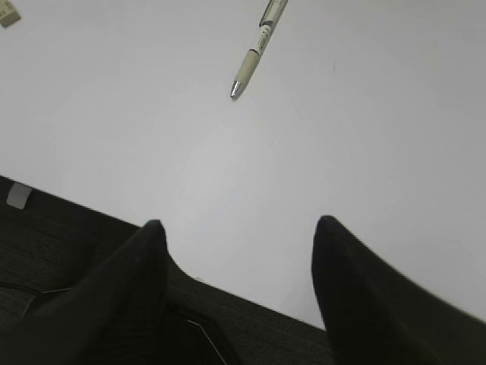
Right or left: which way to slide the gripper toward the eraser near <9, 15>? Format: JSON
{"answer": "left"}

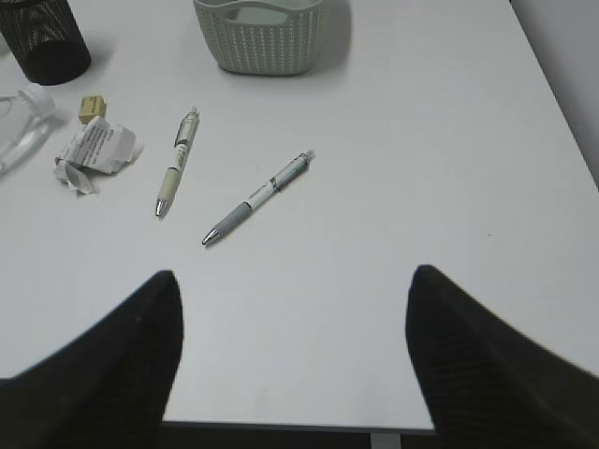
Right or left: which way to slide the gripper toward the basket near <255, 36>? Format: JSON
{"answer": "left"}

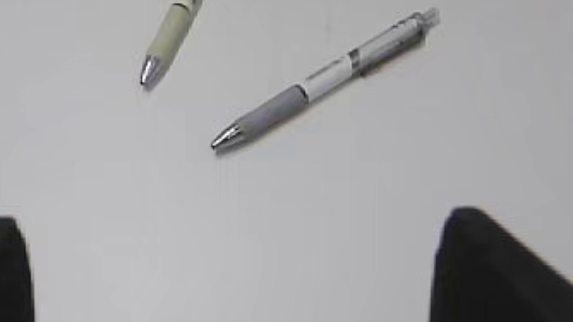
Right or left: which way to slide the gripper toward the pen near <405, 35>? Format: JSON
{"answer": "right"}

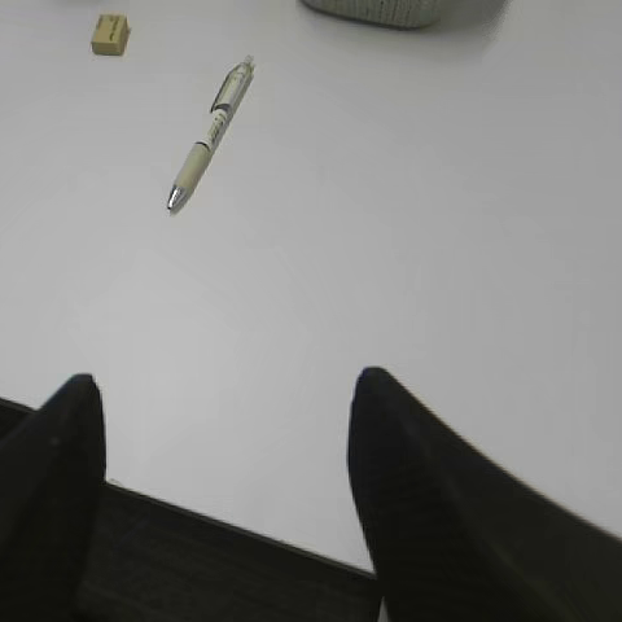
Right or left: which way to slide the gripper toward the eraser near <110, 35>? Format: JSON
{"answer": "left"}

